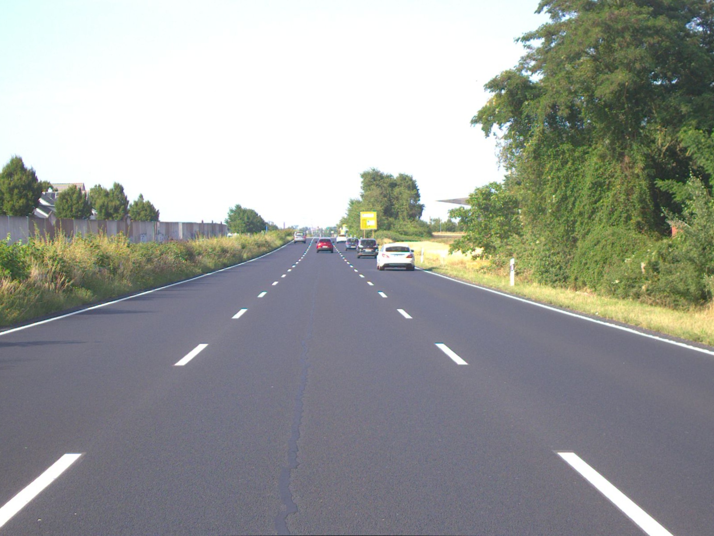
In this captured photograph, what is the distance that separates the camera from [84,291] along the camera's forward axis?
37391mm

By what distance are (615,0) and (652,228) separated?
803 centimetres

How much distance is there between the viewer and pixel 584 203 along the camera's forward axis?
54.5 metres

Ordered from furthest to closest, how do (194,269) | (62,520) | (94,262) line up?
(194,269) > (94,262) > (62,520)

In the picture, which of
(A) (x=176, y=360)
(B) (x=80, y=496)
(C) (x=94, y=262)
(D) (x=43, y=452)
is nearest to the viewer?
(B) (x=80, y=496)

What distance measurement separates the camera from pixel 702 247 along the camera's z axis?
142 feet

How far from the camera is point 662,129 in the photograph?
5386 centimetres

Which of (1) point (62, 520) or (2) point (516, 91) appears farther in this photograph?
(2) point (516, 91)

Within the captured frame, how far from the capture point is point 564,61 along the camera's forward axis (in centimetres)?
5734

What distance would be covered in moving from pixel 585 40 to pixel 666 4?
2.97 m

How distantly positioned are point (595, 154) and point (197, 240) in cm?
2646

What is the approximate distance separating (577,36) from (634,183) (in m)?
5.91

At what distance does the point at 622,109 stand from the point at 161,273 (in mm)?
17200

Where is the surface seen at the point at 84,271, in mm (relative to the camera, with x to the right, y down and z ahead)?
(-7049, 101, 39508)

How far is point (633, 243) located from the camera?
2048 inches

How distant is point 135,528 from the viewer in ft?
26.7

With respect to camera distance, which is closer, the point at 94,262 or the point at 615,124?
the point at 94,262

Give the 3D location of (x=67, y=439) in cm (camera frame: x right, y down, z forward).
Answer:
(-224, 132, 1181)

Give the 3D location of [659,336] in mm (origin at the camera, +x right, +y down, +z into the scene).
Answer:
(5005, 1123, 25373)

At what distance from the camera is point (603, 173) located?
5406 centimetres

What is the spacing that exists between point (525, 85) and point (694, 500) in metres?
44.9

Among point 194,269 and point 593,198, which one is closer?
point 593,198

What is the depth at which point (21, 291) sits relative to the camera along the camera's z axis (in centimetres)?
2943
